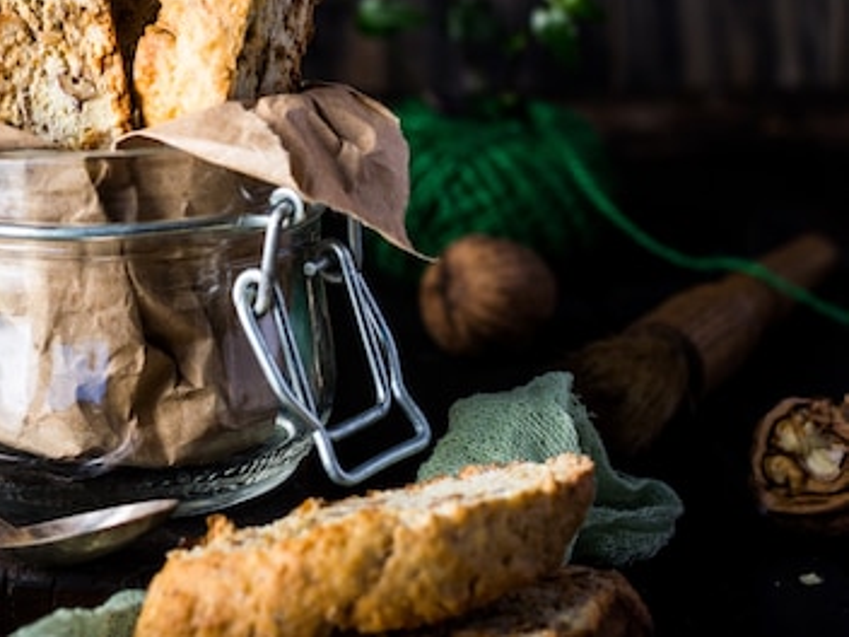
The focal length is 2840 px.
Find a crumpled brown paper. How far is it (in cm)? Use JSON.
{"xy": [83, 307], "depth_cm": 62.7}
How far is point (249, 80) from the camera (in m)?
0.642
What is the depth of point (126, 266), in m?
0.627
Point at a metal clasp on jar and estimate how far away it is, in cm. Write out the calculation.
Location: (293, 360)
Opposite edges: (271, 199), (382, 469)
Size in the image = sqrt((382 - 271)^2 + (469 - 199)^2) = 292 px
Real size: about 6.6 cm
Distance from the camera = focal length * real size / size in the image = 2840 * 6.6 / 292 = 64.2 cm
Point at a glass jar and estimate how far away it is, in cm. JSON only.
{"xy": [112, 331], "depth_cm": 62.7}
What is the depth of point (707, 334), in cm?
79.4
